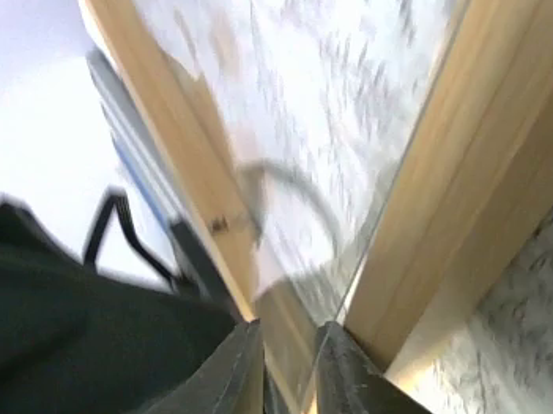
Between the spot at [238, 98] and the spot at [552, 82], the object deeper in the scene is the spot at [238, 98].
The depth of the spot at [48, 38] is 520 millimetres.
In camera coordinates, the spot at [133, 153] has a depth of 481 millimetres.
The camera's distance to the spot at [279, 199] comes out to 201 millimetres.
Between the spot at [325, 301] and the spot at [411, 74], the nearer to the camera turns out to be the spot at [411, 74].
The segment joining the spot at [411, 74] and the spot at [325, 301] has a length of 97 millimetres.
